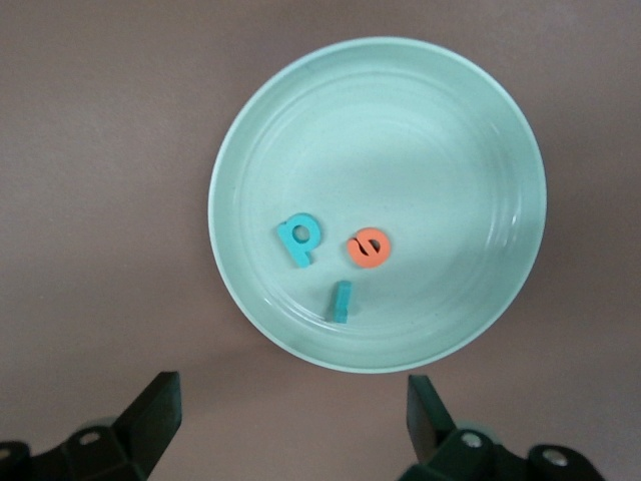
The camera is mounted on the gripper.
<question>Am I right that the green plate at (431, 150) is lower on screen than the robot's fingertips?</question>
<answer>No.</answer>
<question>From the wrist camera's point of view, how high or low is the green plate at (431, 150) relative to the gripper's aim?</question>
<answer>Up: 107 millimetres.</answer>
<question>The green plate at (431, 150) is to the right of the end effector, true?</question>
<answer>Yes.</answer>
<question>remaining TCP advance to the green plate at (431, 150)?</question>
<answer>87 millimetres.</answer>
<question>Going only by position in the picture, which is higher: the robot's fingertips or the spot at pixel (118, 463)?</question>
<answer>The robot's fingertips.</answer>
